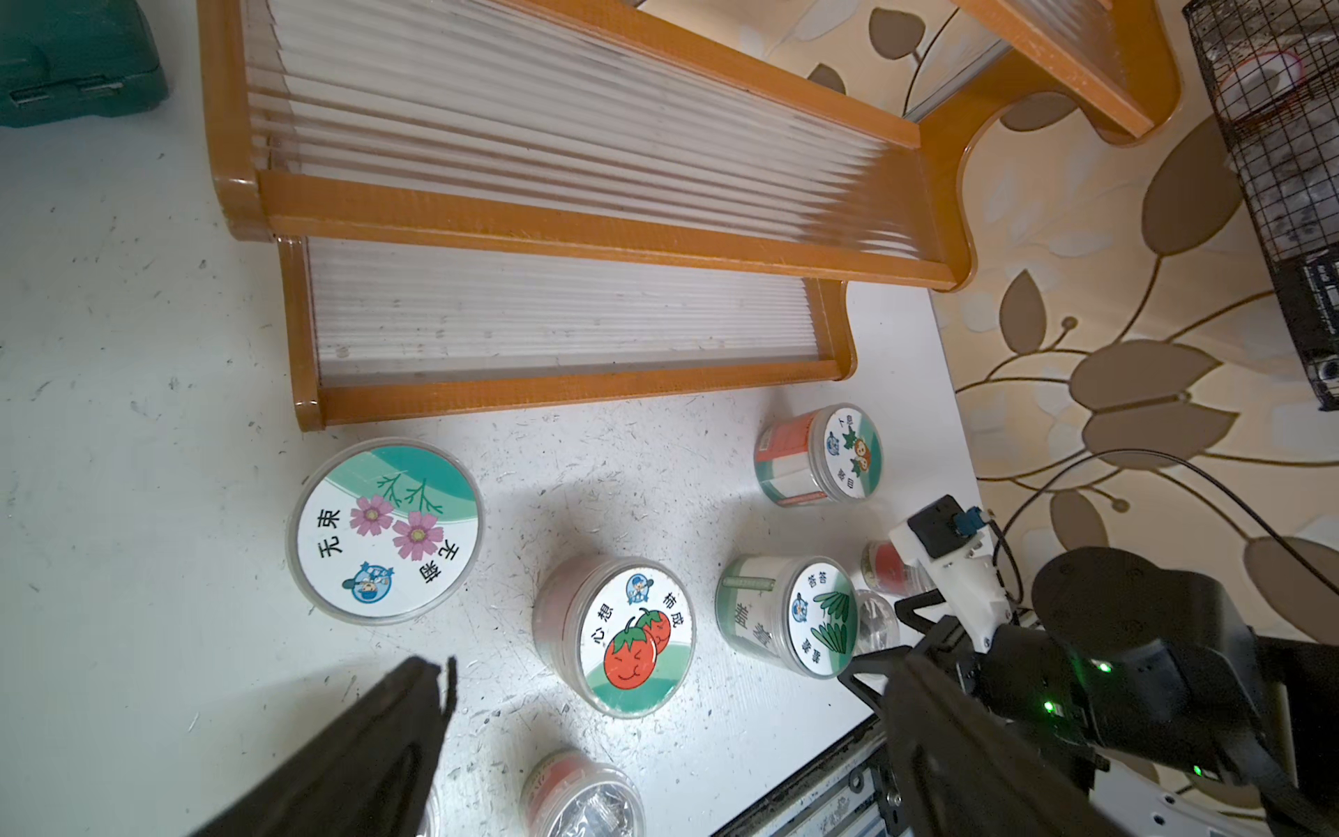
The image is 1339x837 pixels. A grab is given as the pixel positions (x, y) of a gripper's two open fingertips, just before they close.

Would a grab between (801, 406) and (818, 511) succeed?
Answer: Yes

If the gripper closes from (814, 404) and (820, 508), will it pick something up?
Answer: Yes

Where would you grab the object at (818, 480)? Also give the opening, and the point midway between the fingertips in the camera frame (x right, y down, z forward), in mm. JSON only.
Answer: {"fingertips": [[816, 406], [835, 508]], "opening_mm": 90, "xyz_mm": [146, 34, 432]}

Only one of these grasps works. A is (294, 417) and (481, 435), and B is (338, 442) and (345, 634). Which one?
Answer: B

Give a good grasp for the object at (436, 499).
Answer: [[306, 467], [488, 505]]

